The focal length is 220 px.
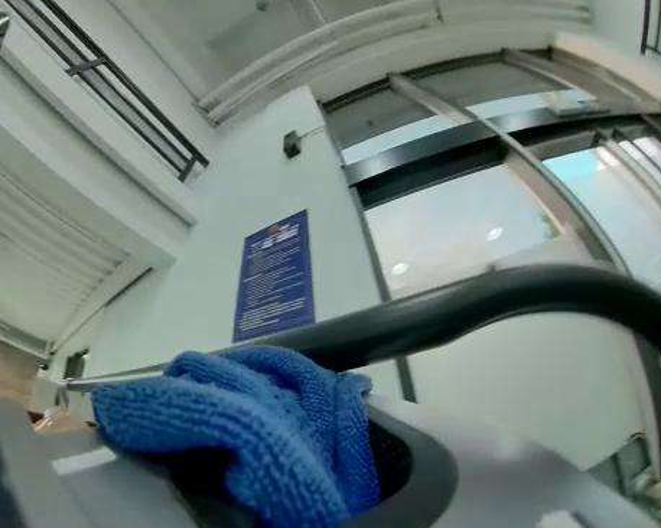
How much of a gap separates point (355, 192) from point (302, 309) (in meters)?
0.802

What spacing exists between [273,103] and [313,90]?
497 millimetres

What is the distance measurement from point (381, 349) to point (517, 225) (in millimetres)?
1111

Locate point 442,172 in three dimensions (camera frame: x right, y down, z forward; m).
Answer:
(0.616, -0.515, 1.107)

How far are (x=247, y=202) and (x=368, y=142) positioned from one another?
1236 millimetres

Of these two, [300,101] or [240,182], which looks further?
[300,101]

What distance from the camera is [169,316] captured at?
34.25 inches

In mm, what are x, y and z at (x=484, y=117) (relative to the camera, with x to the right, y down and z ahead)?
(976, -955, 1111)

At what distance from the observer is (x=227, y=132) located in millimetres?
2465

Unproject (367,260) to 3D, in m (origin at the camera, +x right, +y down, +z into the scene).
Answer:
(0.102, -0.011, 0.598)

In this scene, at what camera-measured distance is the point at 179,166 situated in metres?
1.642

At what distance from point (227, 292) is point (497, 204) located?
126.8 centimetres

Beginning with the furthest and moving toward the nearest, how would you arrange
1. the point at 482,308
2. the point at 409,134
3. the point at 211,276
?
the point at 409,134 → the point at 211,276 → the point at 482,308

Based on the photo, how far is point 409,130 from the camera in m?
1.600

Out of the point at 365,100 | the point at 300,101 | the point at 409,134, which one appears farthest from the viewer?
the point at 365,100

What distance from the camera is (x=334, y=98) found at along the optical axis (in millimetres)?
2349

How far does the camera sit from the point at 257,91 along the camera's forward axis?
7.278 ft

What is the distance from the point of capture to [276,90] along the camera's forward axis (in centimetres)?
224.4

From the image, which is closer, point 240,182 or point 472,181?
point 472,181

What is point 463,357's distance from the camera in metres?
0.639

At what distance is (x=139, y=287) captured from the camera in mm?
1253

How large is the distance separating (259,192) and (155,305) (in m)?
0.852

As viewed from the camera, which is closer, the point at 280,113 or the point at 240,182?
the point at 240,182
